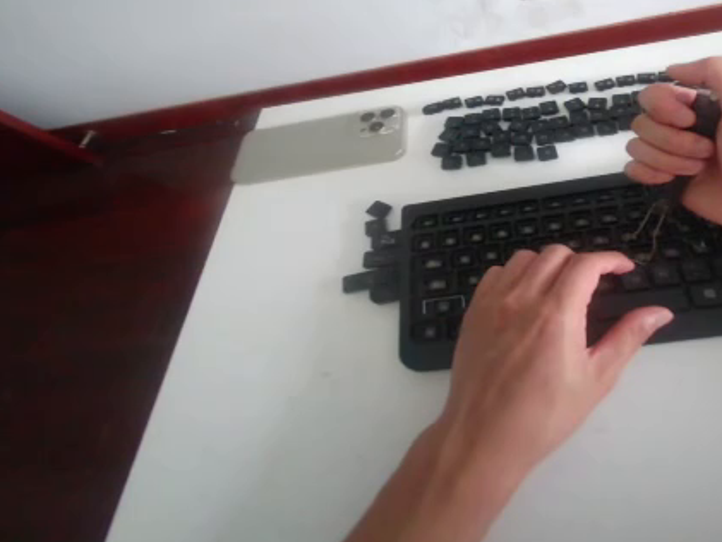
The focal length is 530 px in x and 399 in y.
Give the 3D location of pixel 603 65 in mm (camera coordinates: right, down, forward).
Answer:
(205, -228, 400)

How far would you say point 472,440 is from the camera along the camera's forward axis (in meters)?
0.30

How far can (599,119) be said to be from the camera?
1.242ft

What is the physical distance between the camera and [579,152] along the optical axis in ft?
1.24

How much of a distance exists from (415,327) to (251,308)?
13.3cm

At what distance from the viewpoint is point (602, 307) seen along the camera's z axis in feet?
1.08

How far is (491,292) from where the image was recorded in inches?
12.72

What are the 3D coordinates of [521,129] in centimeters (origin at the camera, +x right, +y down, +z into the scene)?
(12.4, -14.5, 40.9)

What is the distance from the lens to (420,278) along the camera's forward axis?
1.306 feet

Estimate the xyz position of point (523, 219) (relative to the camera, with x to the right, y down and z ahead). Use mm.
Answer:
(111, -42, 372)

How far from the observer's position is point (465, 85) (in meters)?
0.46

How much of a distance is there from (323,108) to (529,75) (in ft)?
0.70

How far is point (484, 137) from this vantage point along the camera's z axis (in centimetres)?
42.4

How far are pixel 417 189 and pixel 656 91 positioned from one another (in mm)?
225

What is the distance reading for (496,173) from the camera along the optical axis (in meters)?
0.41
